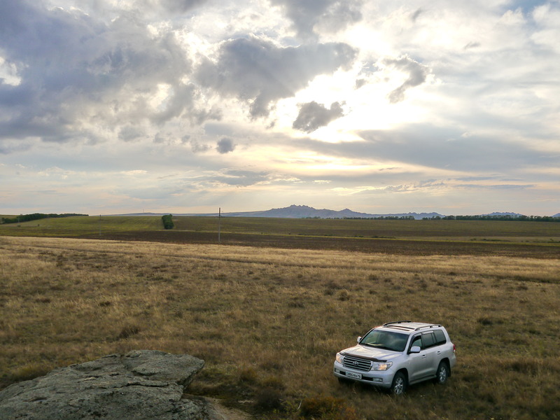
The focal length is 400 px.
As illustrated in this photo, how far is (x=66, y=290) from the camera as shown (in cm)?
2698

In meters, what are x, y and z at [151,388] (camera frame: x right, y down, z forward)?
(-3.07, 4.27, 9.52)

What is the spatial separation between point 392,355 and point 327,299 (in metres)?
13.4

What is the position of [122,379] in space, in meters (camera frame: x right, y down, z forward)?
(-3.96, 4.24, 10.00)

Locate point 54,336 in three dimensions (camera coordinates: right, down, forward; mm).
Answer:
(-9717, 5455, 17203)

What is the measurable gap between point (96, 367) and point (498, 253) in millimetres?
71375

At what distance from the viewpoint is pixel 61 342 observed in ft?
53.9

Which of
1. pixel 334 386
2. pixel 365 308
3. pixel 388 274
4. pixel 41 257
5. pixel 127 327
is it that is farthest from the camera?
pixel 41 257

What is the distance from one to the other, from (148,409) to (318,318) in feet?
42.1

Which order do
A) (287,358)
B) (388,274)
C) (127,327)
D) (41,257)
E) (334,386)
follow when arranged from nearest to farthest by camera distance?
(334,386) < (287,358) < (127,327) < (388,274) < (41,257)

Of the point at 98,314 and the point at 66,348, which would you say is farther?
the point at 98,314

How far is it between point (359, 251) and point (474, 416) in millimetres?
58897

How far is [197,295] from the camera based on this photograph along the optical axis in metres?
25.7

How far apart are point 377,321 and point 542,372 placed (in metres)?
7.72

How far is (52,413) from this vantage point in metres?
7.94

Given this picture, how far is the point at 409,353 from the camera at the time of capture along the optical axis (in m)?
11.7

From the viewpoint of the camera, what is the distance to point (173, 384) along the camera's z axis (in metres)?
10.1

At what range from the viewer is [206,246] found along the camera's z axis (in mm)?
73625

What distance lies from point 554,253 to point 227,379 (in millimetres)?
75389

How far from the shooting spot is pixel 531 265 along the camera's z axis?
150ft

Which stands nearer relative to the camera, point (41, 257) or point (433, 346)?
point (433, 346)

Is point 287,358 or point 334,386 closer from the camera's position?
point 334,386

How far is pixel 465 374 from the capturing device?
13180 millimetres
